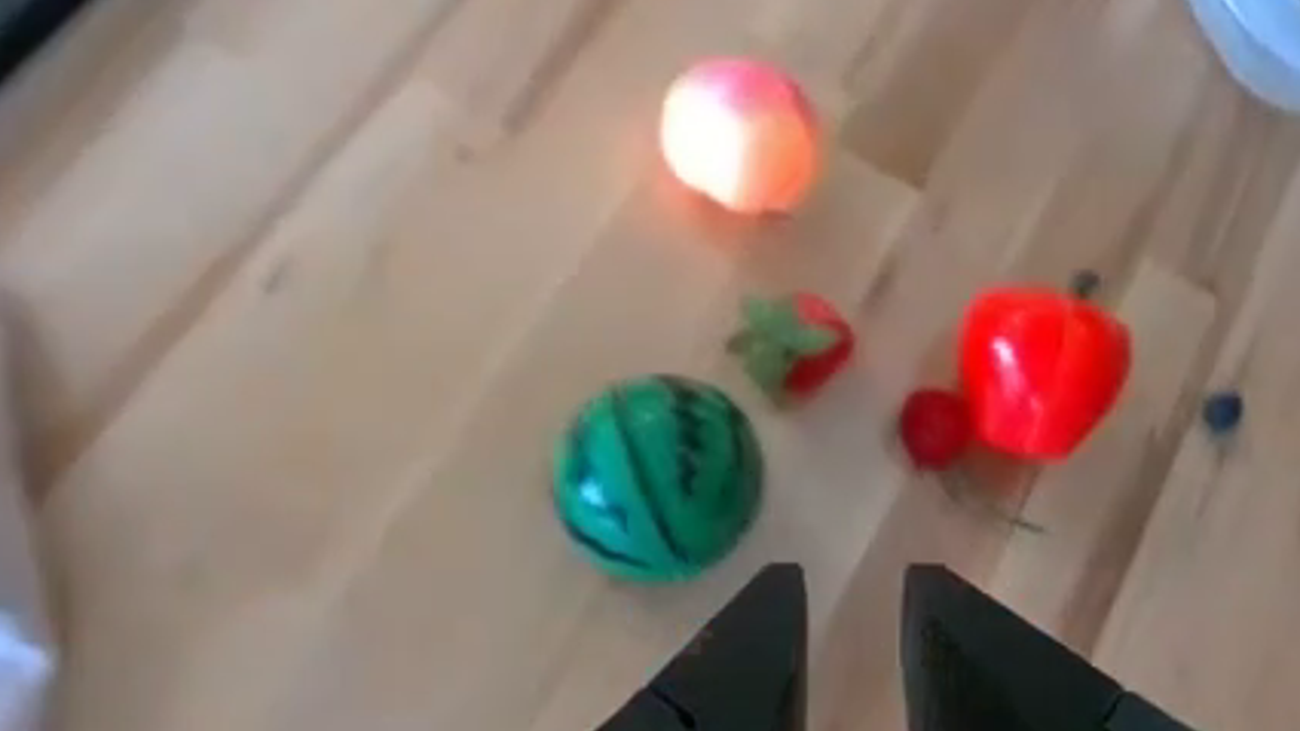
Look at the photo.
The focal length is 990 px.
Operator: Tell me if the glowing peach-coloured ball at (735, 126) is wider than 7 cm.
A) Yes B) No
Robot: B) No
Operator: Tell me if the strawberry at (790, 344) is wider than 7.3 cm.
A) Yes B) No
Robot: B) No
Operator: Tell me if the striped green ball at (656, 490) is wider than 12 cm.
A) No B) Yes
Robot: A) No
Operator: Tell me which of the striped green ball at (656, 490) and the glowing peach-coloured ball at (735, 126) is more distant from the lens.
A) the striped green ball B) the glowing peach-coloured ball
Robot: B) the glowing peach-coloured ball
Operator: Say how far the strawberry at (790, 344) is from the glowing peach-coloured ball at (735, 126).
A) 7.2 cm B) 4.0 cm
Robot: A) 7.2 cm
